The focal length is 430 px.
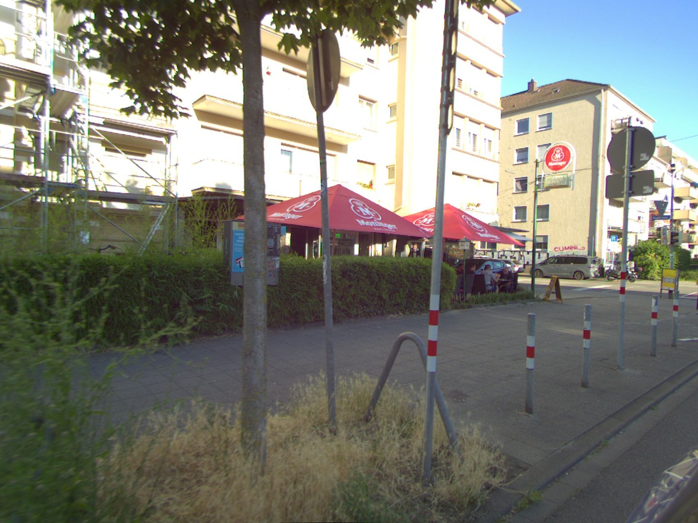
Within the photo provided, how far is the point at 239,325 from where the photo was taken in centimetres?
713

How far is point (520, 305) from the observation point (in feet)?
41.0

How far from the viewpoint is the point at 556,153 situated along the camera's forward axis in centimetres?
1432

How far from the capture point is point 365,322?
8591mm

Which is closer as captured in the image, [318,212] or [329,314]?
[329,314]

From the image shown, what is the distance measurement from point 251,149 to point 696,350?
323 inches

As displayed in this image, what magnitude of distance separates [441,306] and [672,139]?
58.3 meters

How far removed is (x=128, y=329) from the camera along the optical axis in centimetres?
590

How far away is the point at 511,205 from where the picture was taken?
4362 centimetres

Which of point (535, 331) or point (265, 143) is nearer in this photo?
point (265, 143)

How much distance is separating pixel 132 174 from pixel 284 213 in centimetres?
582

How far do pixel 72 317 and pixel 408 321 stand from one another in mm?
5971

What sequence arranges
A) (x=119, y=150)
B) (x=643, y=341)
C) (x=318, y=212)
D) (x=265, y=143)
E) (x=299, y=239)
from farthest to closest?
(x=299, y=239), (x=119, y=150), (x=318, y=212), (x=643, y=341), (x=265, y=143)

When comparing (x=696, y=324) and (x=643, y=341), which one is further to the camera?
(x=696, y=324)

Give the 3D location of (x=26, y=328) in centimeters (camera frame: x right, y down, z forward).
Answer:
(-392, 78, 511)

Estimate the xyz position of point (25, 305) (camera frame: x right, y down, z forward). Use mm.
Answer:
(-3861, 511, 5011)

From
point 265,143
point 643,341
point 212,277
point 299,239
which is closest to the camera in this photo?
point 265,143

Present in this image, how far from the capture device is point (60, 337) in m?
5.43

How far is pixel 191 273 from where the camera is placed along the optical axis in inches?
256

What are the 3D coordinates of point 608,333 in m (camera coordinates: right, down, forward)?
(5.04, 1.34, 8.68)

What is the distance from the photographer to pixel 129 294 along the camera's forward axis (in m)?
5.83

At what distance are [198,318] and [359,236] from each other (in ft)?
48.6

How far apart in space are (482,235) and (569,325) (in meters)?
4.34
